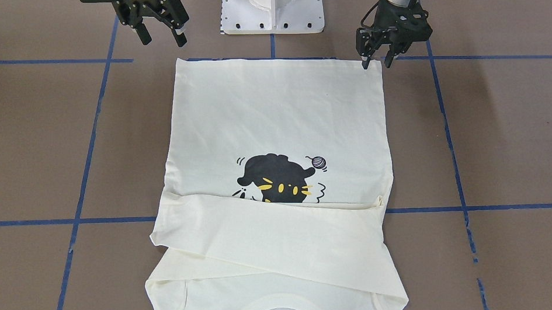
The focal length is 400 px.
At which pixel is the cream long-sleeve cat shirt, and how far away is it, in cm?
(273, 232), 81.2 cm
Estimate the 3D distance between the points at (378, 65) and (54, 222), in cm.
79.9
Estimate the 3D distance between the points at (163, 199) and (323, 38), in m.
0.555
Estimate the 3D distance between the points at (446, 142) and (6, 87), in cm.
102.3
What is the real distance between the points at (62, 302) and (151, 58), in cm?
56.7
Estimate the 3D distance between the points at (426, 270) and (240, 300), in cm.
36.9
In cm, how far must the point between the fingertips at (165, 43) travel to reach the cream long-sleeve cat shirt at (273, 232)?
43.5
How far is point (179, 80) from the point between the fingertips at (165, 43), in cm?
15.2
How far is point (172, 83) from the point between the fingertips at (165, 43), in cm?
16.6
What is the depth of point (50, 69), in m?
0.964
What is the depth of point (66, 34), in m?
1.008
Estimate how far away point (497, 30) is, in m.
1.067
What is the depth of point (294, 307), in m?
0.755
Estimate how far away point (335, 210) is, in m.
0.828
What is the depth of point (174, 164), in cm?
86.1
